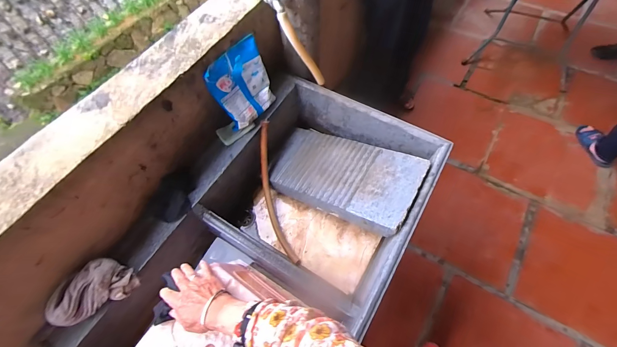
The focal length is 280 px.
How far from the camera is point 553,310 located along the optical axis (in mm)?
1503

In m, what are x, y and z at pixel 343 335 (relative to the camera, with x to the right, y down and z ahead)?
(0.041, 0.190, 0.334)

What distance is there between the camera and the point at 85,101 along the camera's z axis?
583mm

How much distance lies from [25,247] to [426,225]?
1581 millimetres

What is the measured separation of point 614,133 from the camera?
161.6cm

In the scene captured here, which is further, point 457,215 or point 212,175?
point 457,215

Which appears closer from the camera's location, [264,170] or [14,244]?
[14,244]

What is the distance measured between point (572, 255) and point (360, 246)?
145.3 centimetres

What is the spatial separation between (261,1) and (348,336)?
30.55 inches

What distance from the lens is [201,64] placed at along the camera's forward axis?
2.149 feet

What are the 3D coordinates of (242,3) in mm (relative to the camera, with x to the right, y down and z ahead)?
(-170, -439, 735)

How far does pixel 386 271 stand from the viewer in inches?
24.86

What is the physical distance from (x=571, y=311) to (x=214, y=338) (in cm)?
185.7

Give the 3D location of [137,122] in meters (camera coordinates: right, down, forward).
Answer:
(-0.348, -0.104, 0.578)

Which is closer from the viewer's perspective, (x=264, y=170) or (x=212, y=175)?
(x=212, y=175)

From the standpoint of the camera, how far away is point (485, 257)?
148.2 cm

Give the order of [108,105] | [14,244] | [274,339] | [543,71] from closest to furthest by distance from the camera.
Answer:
1. [274,339]
2. [14,244]
3. [108,105]
4. [543,71]

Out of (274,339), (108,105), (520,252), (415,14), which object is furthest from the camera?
(520,252)

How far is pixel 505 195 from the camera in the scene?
1.574 metres

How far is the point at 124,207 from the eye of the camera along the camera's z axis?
64.0 centimetres

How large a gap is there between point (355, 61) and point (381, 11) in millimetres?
236

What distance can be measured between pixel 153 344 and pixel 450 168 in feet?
5.240

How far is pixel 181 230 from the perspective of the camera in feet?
2.376
